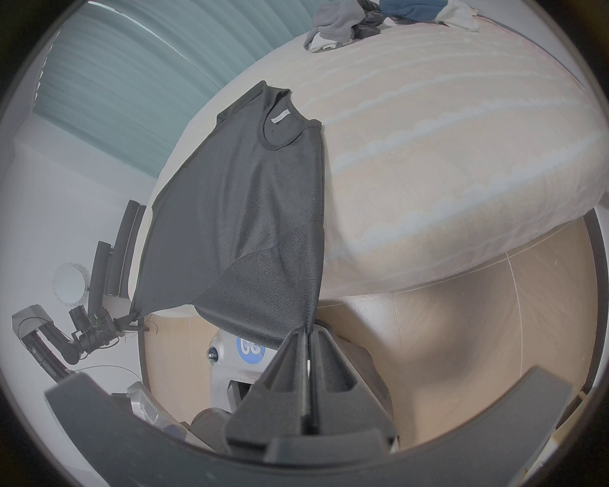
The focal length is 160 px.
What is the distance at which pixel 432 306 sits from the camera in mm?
379

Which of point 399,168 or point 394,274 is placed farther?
point 394,274

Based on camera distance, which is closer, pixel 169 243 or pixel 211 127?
pixel 169 243

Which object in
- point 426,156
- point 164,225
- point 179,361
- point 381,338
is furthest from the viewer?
point 179,361

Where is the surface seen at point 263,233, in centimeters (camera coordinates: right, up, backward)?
(-4.1, 1.0, -16.5)

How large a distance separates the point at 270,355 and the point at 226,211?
29.1 centimetres

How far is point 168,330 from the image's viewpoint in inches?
40.84

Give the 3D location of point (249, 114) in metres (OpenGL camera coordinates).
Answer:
(-0.113, 0.265, -0.274)

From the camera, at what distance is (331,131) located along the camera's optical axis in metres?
0.16

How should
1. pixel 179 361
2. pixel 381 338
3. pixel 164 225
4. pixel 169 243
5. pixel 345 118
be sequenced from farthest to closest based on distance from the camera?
pixel 179 361
pixel 381 338
pixel 164 225
pixel 169 243
pixel 345 118

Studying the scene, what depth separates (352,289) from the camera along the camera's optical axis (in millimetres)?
203

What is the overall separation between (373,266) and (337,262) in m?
0.04

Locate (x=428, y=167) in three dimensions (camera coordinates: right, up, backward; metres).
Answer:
(0.100, 0.060, -0.105)

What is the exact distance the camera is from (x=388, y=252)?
12.9 centimetres

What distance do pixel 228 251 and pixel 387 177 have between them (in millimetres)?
184

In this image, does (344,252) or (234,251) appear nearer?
(344,252)

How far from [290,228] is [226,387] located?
0.50 m

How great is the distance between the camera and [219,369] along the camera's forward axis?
35.5cm

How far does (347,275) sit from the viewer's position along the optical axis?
166 mm

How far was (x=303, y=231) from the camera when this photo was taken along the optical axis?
0.13 m

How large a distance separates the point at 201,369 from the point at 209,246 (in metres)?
1.03

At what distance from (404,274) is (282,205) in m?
0.16

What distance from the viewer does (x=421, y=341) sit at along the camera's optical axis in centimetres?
36.4
